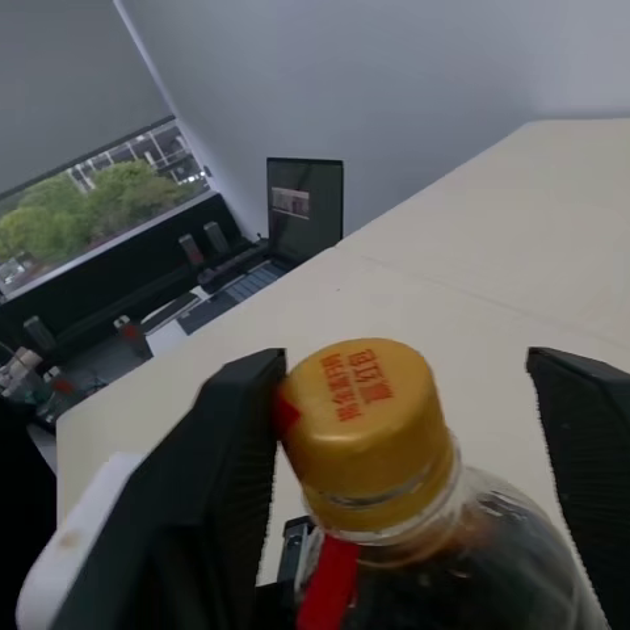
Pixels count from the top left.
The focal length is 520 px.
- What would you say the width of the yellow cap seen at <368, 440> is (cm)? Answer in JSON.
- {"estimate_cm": 2.4}
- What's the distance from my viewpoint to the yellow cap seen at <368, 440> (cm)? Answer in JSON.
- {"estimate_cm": 7.4}
